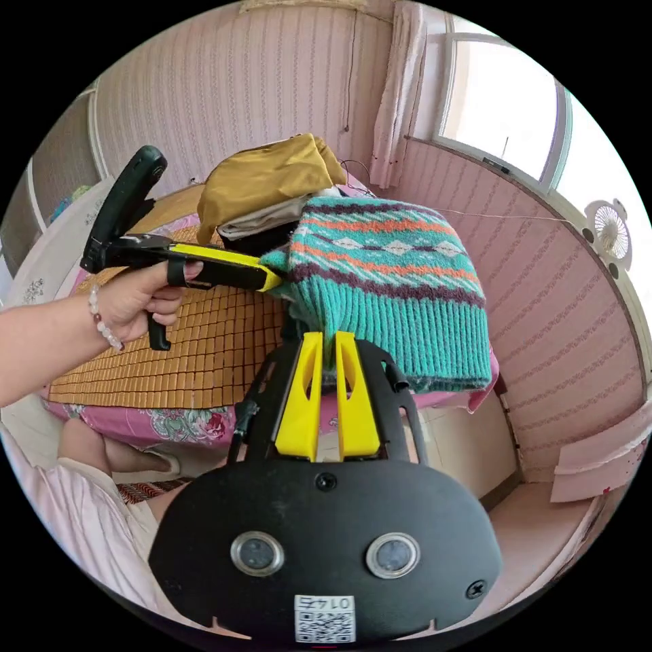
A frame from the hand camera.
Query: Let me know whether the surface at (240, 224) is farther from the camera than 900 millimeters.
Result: No.
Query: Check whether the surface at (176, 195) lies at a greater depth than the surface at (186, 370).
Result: Yes.
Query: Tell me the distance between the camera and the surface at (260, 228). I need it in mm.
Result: 411 millimeters.
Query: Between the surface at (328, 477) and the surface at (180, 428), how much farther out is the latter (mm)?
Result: 317 millimeters.
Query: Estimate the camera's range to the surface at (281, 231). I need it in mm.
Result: 439 millimeters.
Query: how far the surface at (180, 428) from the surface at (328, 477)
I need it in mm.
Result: 528 millimeters.
